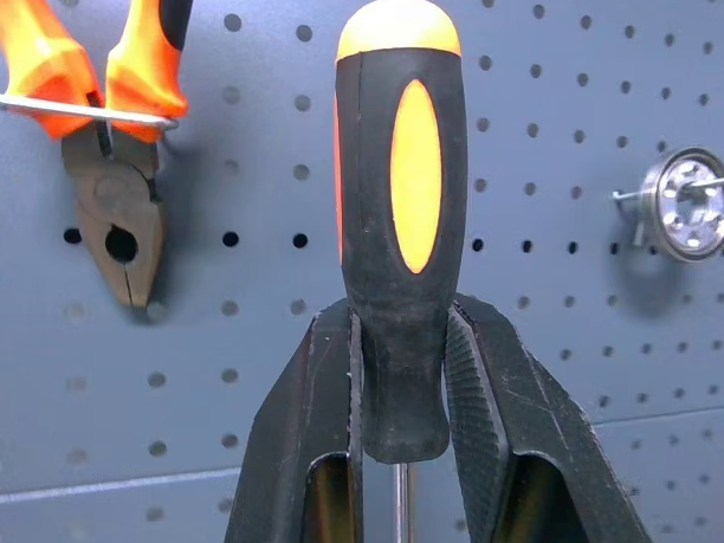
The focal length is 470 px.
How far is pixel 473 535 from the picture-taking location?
0.070 m

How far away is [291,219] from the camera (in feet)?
0.627

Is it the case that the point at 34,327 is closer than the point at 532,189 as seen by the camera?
Yes

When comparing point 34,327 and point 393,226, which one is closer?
point 393,226

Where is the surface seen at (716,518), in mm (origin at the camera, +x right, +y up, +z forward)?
(217, -152, 286)

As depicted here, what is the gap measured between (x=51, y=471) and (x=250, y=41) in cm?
18.3

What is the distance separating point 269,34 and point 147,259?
0.328ft

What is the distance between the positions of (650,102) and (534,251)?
0.102m

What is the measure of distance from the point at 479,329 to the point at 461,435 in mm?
18

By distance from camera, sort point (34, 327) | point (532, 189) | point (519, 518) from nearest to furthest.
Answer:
point (519, 518) < point (34, 327) < point (532, 189)

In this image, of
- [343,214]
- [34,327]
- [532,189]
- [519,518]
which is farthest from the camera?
[532,189]

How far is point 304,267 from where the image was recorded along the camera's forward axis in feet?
0.638

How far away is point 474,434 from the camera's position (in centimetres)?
6.9

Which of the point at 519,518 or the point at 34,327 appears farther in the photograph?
the point at 34,327

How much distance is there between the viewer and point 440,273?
3.30 inches

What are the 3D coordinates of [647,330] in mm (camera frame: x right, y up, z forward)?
(154, -32, 252)

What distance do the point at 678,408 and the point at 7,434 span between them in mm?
326

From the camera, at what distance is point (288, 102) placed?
18.7cm

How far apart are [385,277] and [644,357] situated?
0.231 metres

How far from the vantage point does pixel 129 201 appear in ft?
0.503

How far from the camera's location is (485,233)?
218mm

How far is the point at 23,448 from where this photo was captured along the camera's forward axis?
171mm

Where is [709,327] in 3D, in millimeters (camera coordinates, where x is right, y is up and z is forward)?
(197, -32, 264)
